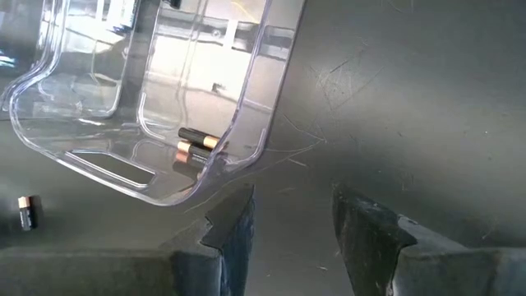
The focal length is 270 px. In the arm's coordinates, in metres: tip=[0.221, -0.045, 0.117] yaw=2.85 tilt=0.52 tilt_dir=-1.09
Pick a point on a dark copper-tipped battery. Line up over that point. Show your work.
Dark copper-tipped battery: at (200, 138)
Going straight down, the gripper lands at: (331, 172)
Offset right in the image ≈ -0.117 m
Offset up in the image ≈ 0.029 m
Image right, in the arm's axes = (cos(yaw), sin(yaw)) = (cos(2.85), sin(2.85)) = (-0.958, 0.287)
Image up, in the arm's axes = (-sin(yaw), cos(yaw)) = (-0.287, -0.958)
Move = offset right × image right + offset up × image up = -0.117 × (-0.958, 0.287) + 0.029 × (-0.287, -0.958) = (0.104, -0.061) m
New position = tip + move = (0.221, -0.045) + (0.104, -0.061) = (0.325, -0.106) m
Length of the move = √(0.104² + (-0.061)²) = 0.121 m
Lined up to begin with (within 0.02 m)? 0.121 ≥ 0.02, so no
